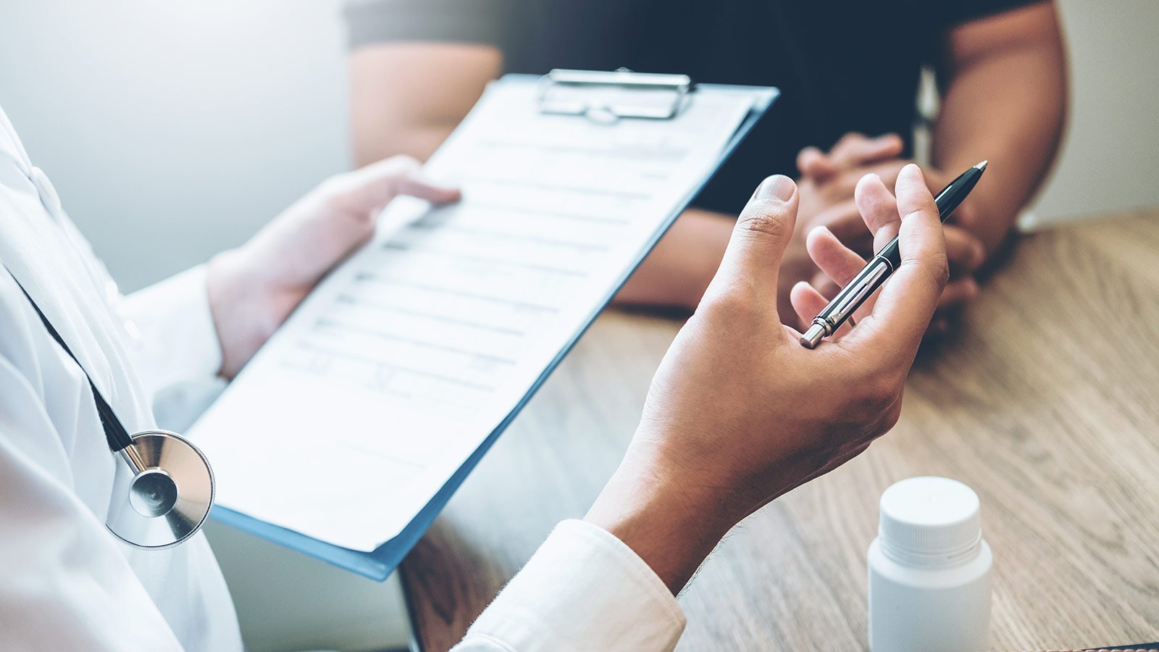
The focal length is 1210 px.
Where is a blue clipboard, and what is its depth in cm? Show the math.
Location: (438, 501)
Edges: (327, 561), (772, 88)
Apparent size = √((772 − 327)² + (561 − 88)²) = 649 px
True size ≈ 29.0 cm
Distance = focal length × true size / apparent size = 1210 × 29.0 / 649 = 54.1 cm
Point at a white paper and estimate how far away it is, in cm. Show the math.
Location: (451, 314)
Edges: (233, 508), (747, 95)
Apparent size = √((747 − 233)² + (508 − 95)²) = 659 px
True size ≈ 34.8 cm
Distance = focal length × true size / apparent size = 1210 × 34.8 / 659 = 63.9 cm
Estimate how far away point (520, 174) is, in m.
0.707
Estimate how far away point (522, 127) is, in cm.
74.5
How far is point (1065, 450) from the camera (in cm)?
63.9
